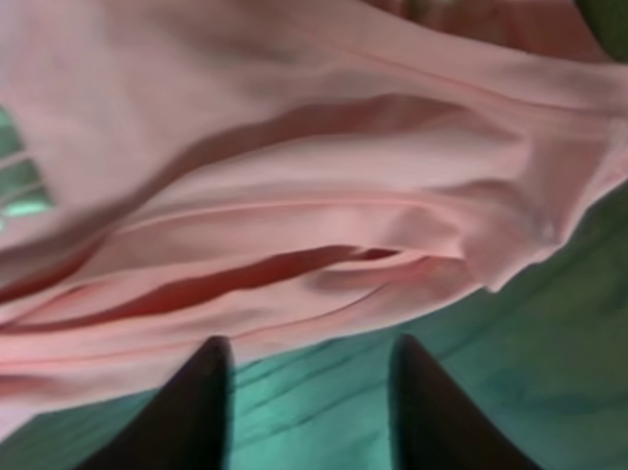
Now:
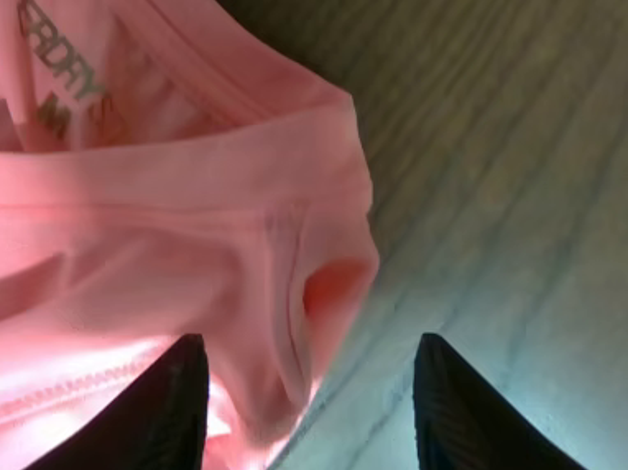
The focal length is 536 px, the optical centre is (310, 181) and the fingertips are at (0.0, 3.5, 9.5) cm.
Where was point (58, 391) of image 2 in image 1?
[364, 195]
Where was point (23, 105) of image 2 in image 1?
out of view
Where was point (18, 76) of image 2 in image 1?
out of view
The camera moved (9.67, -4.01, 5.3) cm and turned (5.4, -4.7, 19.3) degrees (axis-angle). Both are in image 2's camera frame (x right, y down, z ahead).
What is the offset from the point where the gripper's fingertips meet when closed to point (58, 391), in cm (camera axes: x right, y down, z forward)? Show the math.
Same point in image 1: (364, 195)
Lens distortion: small
With the camera's turn undone = (364, 195) rotated by (-5.4, 4.7, -19.3) degrees = (419, 219)
Parallax in x = 419 - 58 = 361 px
Pixels from centre = 419 - 310 = 109 px
Depth = (focal length · move right - pixels from centre · move ahead) / parallax = (536 · 9.67 - 109 · 5.3) / 361 = (5183.12 - 577.7) / 361 = 4605.42 / 361 = 12.8 cm
Right of the camera = (x - centre x) · depth / focal length = (58 - 310) · 12.8 / 536 = -6.0 cm
Down from the camera = (y - centre y) · depth / focal length = (391 - 181) · 12.8 / 536 = 5.0 cm
From the fingertips = (right, down, depth) - fingertips = (-6.0, 5.0, 12.8) - (0.0, 3.5, 9.5) = (-6.0, 1.5, 3.3) cm
Between the fingers? no
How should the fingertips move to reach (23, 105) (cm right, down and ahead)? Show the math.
Same point in image 1: out of view, so can't triangulate
Depth ≈ 12.5 cm
Right of the camera = (x - centre x) · depth / focal length = (23 - 310) · 12.5 / 536 = -6.7 cm
Down from the camera = (y - centre y) · depth / focal length = (105 - 181) · 12.5 / 536 = -1.8 cm
From the fingertips = (right, down, depth) - fingertips = (-6.7, -1.8, 12.5) - (0.0, 3.5, 9.5) = (-6.7, -5.3, 3.0) cm
Between the fingers? no
